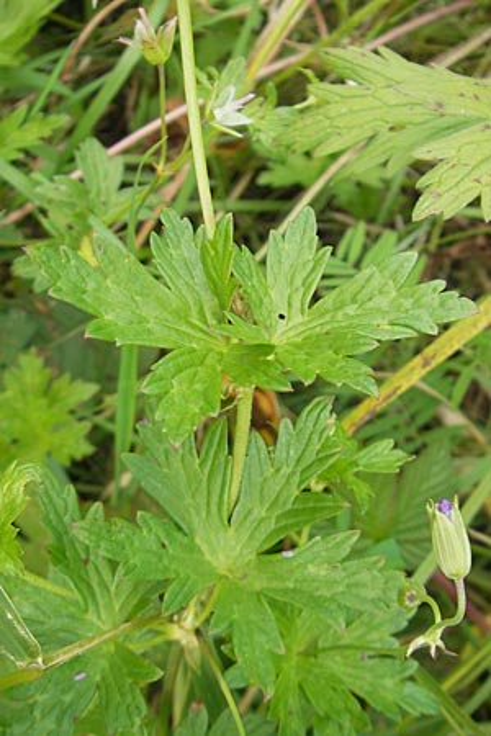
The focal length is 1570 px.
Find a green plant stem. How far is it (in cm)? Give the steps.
Location: (241, 444)
Endpoints: (229, 516), (247, 386)
Size in the image = sqrt((247 - 229)^2 + (516 - 386)^2) = 131 px
Real size: about 2.4 cm
Depth = focal length * real size / size in the image = 1570 * 2.4 / 131 = 28.8 cm
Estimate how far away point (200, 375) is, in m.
0.278
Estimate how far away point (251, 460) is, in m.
0.295
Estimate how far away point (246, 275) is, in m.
0.284
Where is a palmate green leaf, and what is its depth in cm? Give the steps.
Location: (336, 311)
Endpoints: (244, 295), (467, 314)
Size in the image = sqrt((467 - 244)^2 + (314 - 295)^2) = 224 px
Real size: about 4.1 cm
Depth = focal length * real size / size in the image = 1570 * 4.1 / 224 = 28.7 cm
